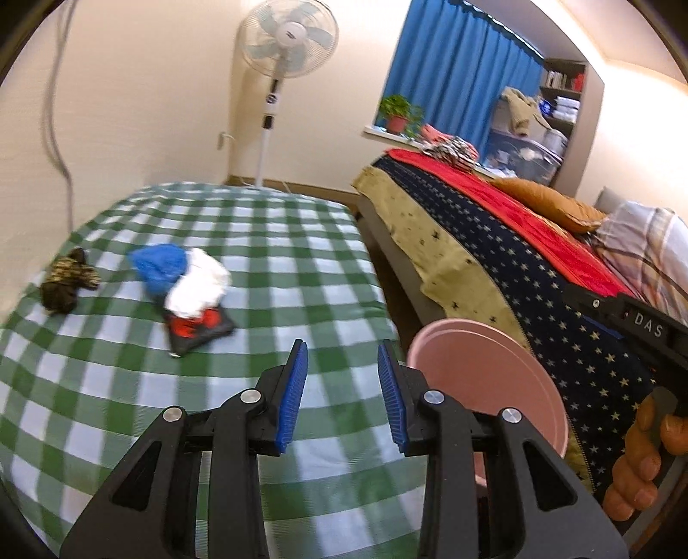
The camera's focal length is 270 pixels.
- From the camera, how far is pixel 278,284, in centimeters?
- 29.5 centimeters
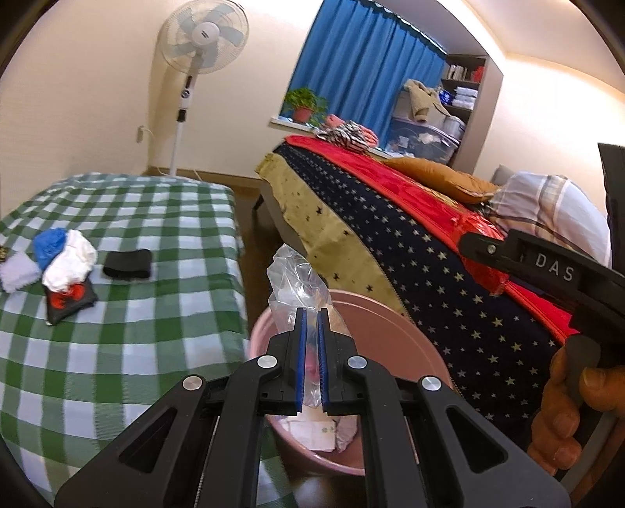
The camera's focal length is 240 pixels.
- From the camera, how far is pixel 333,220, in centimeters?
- 52.5 centimeters
